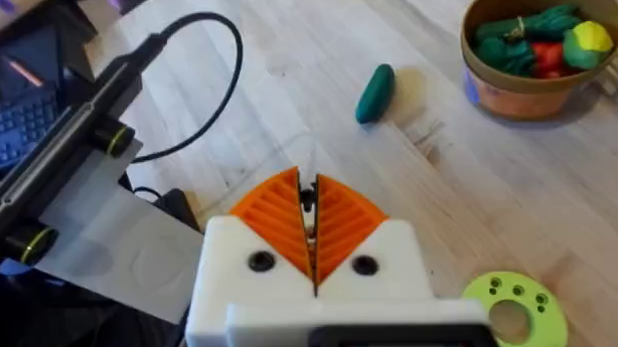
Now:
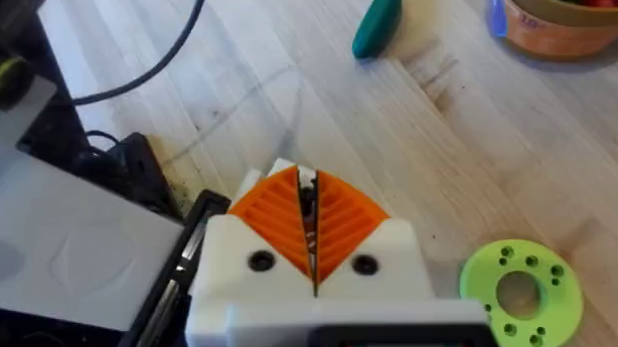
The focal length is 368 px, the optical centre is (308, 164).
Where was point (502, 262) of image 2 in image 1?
[492, 291]
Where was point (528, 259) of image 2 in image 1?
[515, 289]
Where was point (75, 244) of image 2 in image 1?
[149, 247]
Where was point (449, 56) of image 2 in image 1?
[436, 120]
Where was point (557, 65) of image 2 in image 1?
[527, 124]
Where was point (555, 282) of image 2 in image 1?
[540, 308]
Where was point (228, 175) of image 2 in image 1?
hidden
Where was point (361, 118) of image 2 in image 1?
[365, 171]
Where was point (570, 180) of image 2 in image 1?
[547, 219]
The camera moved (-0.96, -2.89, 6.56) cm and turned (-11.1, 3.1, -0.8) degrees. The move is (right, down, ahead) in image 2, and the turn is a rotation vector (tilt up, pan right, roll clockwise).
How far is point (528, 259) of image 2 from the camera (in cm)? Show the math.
In image 1: (515, 289)
Lens distortion: small
Corrected for the turn = (515, 289) rotated by (11.1, -3.1, 0.8) degrees = (480, 214)
Disparity in x = 480 - 528 = -48 px
Pixels from centre = 480 - 308 = 172 px
Depth = (focal length · move right - pixels from centre · move ahead) / disparity = (368 · (-0.96) - 172 · 6.56) / (-48) = (-353.28 - 1128.32) / (-48) = -1481.6 / (-48) = 30.9 cm
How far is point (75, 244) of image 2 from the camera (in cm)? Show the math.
In image 1: (149, 247)
Lens distortion: small
Corrected for the turn = (149, 247) rotated by (11.1, -3.1, 0.8) degrees = (128, 173)
Disparity in y = 173 - 244 = -71 px
Pixels from centre = 173 - 164 = 9 px
Depth = (focal length · move down - pixels from centre · move ahead) / disparity = (368 · (-2.89) - 9 · 6.56) / (-71) = (-1063.52 - 59.04) / (-71) = -1122.56 / (-71) = 15.8 cm
